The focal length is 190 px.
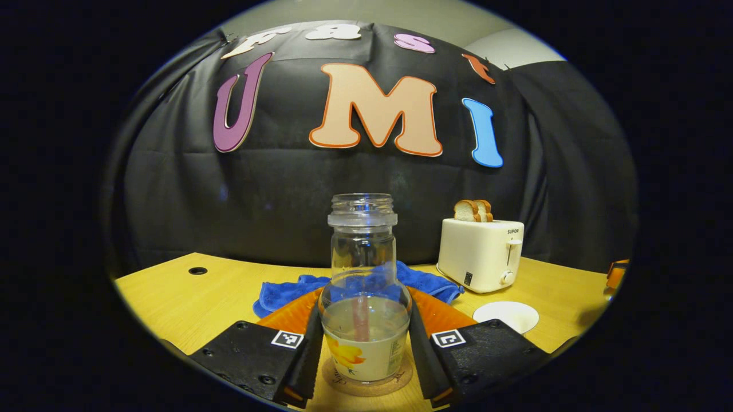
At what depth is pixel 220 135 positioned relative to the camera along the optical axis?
35.6cm

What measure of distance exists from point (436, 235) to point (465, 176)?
0.210 meters

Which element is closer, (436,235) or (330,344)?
(330,344)

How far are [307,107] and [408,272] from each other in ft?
1.637

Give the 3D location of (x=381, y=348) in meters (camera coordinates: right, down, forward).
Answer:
(0.009, 0.093, 0.078)

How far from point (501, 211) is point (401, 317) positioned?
51.6 cm

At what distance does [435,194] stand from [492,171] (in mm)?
204

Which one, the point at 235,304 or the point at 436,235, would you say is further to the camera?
the point at 436,235

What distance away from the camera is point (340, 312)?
86mm

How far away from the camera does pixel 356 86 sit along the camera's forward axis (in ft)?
1.280

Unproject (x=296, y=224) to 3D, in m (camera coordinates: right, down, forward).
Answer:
(-0.168, 0.037, 0.424)

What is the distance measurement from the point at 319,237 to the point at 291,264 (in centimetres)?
11.7

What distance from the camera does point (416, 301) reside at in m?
0.108

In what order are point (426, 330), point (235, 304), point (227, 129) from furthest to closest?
point (227, 129), point (235, 304), point (426, 330)

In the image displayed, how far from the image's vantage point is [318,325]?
0.281ft

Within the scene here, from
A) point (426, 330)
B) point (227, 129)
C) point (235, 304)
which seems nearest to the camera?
point (426, 330)

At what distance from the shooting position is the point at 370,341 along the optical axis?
3.06 inches

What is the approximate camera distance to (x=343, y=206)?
95mm

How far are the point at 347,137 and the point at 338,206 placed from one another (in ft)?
1.206

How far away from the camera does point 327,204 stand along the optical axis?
1.412ft

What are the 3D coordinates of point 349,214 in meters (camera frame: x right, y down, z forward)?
(-0.008, 0.002, 0.093)

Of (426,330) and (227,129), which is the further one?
(227,129)

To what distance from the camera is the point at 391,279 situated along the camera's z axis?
0.100m
